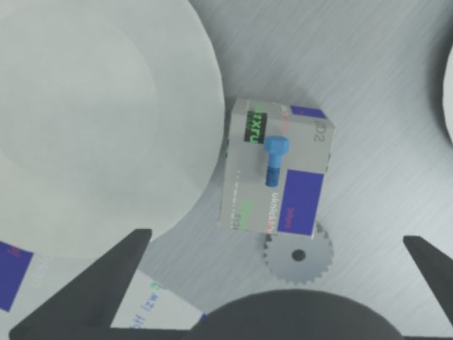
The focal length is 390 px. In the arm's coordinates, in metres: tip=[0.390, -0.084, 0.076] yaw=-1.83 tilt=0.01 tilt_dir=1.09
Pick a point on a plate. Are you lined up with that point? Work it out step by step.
Plate: pixel (91, 105)
Spot straight below the gripper: (273, 181)
Offset right in the picture ≈ -0.130 m
Offset up in the picture ≈ 0.031 m
Picture right, in the arm's axes = (cos(yaw), sin(yaw)) = (cos(-1.83), sin(-1.83)) = (-0.256, -0.967)
Picture up, in the arm's axes = (-sin(yaw), cos(yaw)) = (0.967, -0.256)
Move = offset right × picture right + offset up × picture up = -0.130 × (-0.256, -0.967) + 0.031 × (0.967, -0.256) = (0.063, 0.118) m
Target = tip + move = (0.390, -0.084) + (0.063, 0.118) = (0.453, 0.034) m
Distance to move = √(0.063² + 0.118²) = 0.134 m
Lined up (within 0.02 m)? 0.134 ≥ 0.02, so no
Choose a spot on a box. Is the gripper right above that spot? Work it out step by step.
Box: pixel (295, 174)
Spot straight below the gripper: (273, 181)
Offset right in the picture ≈ 0.014 m
Offset up in the picture ≈ 0.002 m
Picture right, in the arm's axes = (cos(yaw), sin(yaw)) = (cos(-1.83), sin(-1.83)) = (-0.256, -0.967)
Picture up, in the arm's axes = (-sin(yaw), cos(yaw)) = (0.967, -0.256)
Move = offset right × picture right + offset up × picture up = 0.014 × (-0.256, -0.967) + 0.002 × (0.967, -0.256) = (-0.002, -0.014) m
Target = tip + move = (0.390, -0.084) + (-0.002, -0.014) = (0.388, -0.098) m
Distance to move = √((-0.002)² + (-0.014)²) = 0.014 m
Lined up (within 0.02 m)? 0.014 < 0.02, so yes
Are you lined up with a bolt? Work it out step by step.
Bolt: pixel (275, 158)
Spot straight below the gripper: (273, 181)
Offset right in the picture ≈ 0.001 m
Offset up in the picture ≈ 0.015 m
Picture right, in the arm's axes = (cos(yaw), sin(yaw)) = (cos(-1.83), sin(-1.83)) = (-0.256, -0.967)
Picture up, in the arm's axes = (-sin(yaw), cos(yaw)) = (0.967, -0.256)
Move = offset right × picture right + offset up × picture up = 0.001 × (-0.256, -0.967) + 0.015 × (0.967, -0.256) = (0.014, -0.005) m
Target = tip + move = (0.390, -0.084) + (0.014, -0.005) = (0.404, -0.089) m
Distance to move = √(0.014² + (-0.005)²) = 0.015 m
Lined up (within 0.02 m)? 0.015 < 0.02, so yes
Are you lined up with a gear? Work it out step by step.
Gear: pixel (302, 262)
Spot straight below the gripper: (273, 181)
Offset right in the picture ≈ 0.029 m
Offset up in the picture ≈ -0.089 m
Picture right, in the arm's axes = (cos(yaw), sin(yaw)) = (cos(-1.83), sin(-1.83)) = (-0.256, -0.967)
Picture up, in the arm's axes = (-sin(yaw), cos(yaw)) = (0.967, -0.256)
Move = offset right × picture right + offset up × picture up = 0.029 × (-0.256, -0.967) + (-0.089) × (0.967, -0.256) = (-0.093, -0.005) m
Target = tip + move = (0.390, -0.084) + (-0.093, -0.005) = (0.297, -0.089) m
Distance to move = √((-0.093)² + (-0.005)²) = 0.093 m
Lined up (within 0.02 m)? 0.093 ≥ 0.02, so no
